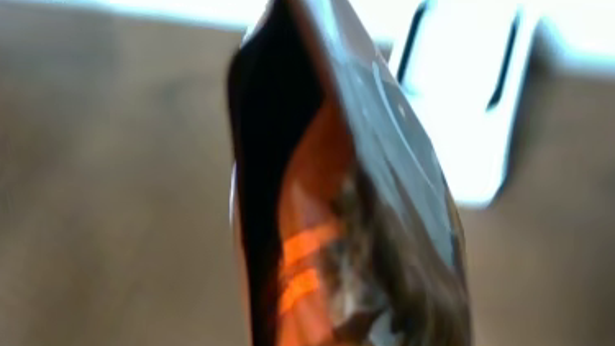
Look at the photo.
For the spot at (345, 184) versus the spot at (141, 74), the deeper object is the spot at (141, 74).
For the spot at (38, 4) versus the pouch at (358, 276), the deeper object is the spot at (38, 4).
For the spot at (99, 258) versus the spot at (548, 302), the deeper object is the spot at (99, 258).
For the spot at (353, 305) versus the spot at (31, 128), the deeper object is the spot at (31, 128).
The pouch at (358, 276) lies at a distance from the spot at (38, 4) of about 71.4cm.
